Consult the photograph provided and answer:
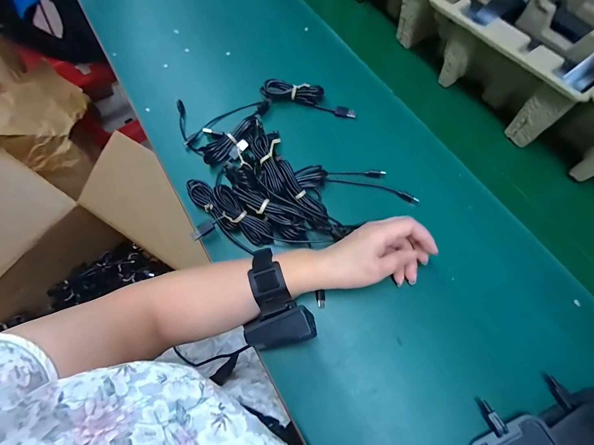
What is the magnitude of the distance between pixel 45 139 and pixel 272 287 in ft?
2.464

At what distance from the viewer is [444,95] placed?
19.11 inches

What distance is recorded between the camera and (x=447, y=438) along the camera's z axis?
0.304 m

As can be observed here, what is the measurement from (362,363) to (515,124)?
36.4 cm

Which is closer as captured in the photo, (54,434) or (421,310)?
(54,434)

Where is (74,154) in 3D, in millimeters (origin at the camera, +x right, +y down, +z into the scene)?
(-590, -181, 829)

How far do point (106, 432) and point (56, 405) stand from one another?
0.110ft

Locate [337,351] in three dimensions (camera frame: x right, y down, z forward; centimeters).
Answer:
(4.5, 14.3, 34.5)

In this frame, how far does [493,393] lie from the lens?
12.35 inches

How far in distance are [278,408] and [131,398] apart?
17.8 cm

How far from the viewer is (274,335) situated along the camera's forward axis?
31.7 cm

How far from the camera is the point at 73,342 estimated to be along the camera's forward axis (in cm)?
26.6

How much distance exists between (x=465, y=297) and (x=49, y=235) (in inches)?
33.62

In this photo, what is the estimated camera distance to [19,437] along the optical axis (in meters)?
0.167

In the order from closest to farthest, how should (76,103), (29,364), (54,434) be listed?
(54,434) → (29,364) → (76,103)

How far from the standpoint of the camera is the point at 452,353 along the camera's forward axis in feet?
1.093

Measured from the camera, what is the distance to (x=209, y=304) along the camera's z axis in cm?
32.7

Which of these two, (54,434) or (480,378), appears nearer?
(54,434)

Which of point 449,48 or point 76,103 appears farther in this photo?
point 76,103

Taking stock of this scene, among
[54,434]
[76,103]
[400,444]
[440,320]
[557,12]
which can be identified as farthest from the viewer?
[76,103]

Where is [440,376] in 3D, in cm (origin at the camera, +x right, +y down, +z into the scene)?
(15.0, 16.1, 32.5)

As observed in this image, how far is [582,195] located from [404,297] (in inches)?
10.85

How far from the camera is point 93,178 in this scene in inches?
28.49
